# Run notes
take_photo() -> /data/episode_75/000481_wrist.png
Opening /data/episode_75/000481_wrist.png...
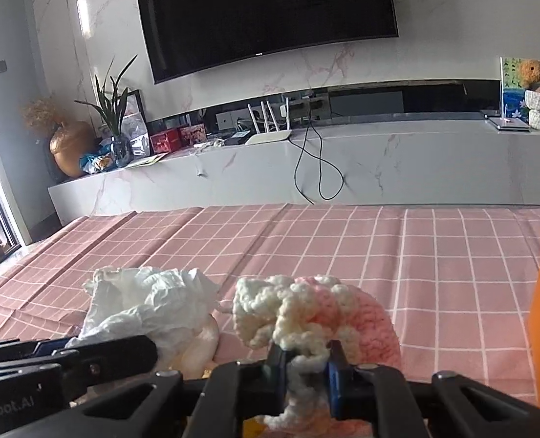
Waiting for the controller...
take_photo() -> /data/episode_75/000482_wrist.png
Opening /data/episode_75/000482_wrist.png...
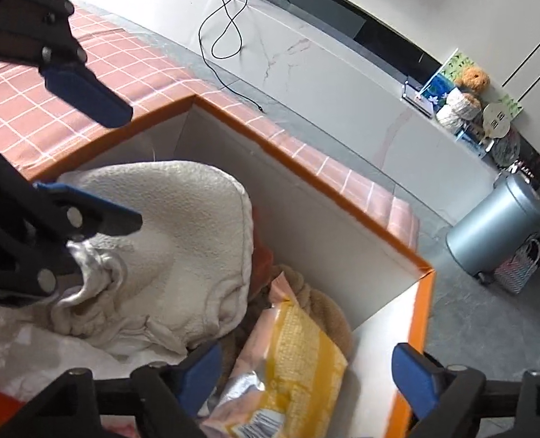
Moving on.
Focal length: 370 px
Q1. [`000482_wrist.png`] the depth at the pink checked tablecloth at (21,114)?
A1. The camera is 1.0 ft from the pink checked tablecloth at (21,114).

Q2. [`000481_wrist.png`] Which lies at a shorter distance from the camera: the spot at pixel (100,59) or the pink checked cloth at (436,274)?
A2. The pink checked cloth at (436,274) is closer to the camera.

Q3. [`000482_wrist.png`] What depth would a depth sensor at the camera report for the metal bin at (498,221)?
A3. I'd estimate 3.6 ft.

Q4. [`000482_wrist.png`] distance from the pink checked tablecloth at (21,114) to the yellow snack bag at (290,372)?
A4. Around 1.1 ft, point to point.

